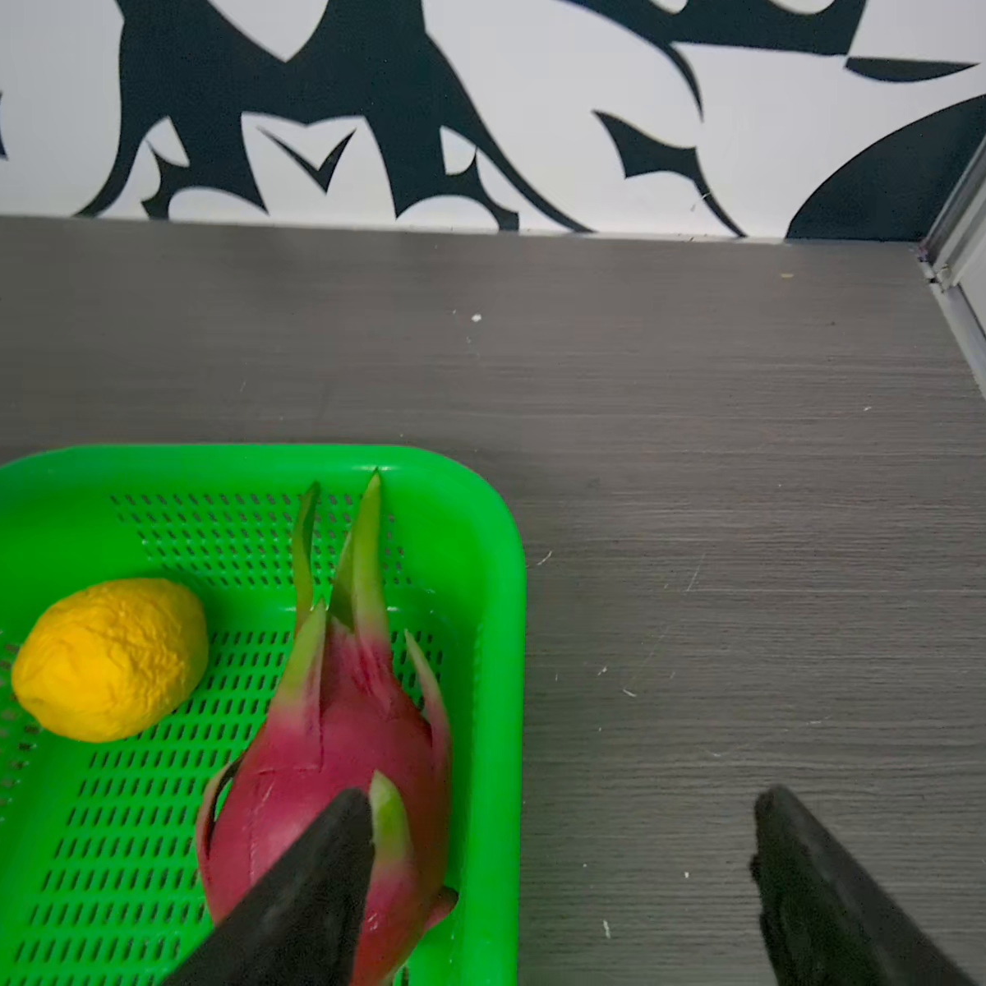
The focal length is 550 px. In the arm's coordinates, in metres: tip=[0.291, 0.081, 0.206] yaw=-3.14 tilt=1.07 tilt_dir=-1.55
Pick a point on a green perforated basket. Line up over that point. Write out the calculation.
Green perforated basket: pixel (504, 598)
Spot straight below the gripper: (571, 869)
Gap right in the image ≈ -0.026 m
Gap up in the image ≈ 0.083 m
Image right, in the arm's axes = (cos(yaw), sin(yaw)) = (cos(-3.14), sin(-3.14)) = (-1.000, -0.002)
Image up, in the arm's axes = (-sin(yaw), cos(yaw)) = (0.002, -1.000)
Move = gap right × image right + gap up × image up = -0.026 × (-1.000, -0.002) + 0.083 × (0.002, -1.000) = (0.026, -0.083) m
Goal = tip + move = (0.291, 0.081) + (0.026, -0.083) = (0.317, -0.002) m
Distance to move = √(0.026² + (-0.083)²) = 0.087 m
Already lined up (within 0.02 m)? 0.087 ≥ 0.02, so no
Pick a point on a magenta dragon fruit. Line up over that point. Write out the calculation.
Magenta dragon fruit: pixel (333, 769)
Spot straight below the gripper: (571, 869)
Gap right in the image ≈ -0.082 m
Gap up in the image ≈ 0.024 m
Image right, in the arm's axes = (cos(yaw), sin(yaw)) = (cos(-3.14), sin(-3.14)) = (-1.000, -0.002)
Image up, in the arm's axes = (-sin(yaw), cos(yaw)) = (0.002, -1.000)
Move = gap right × image right + gap up × image up = -0.082 × (-1.000, -0.002) + 0.024 × (0.002, -1.000) = (0.082, -0.024) m
Goal = tip + move = (0.291, 0.081) + (0.082, -0.024) = (0.373, 0.057) m
Distance to move = √(0.082² + (-0.024)²) = 0.085 m
Already lined up (within 0.02 m)? 0.085 ≥ 0.02, so no
